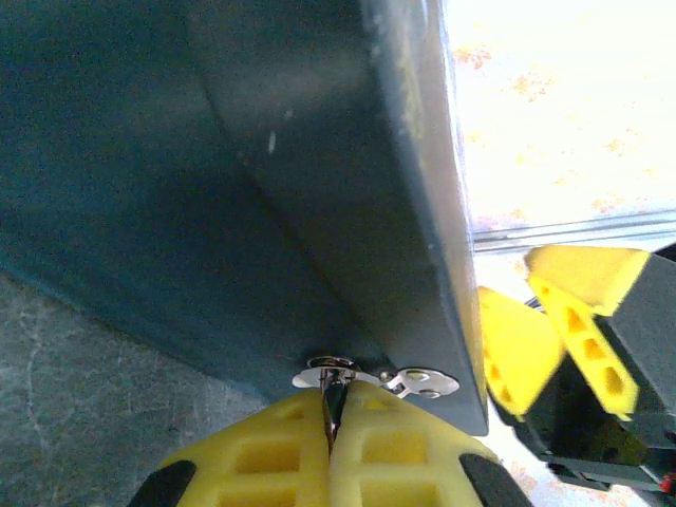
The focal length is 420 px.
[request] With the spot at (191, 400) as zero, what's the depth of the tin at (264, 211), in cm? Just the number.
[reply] -6.3
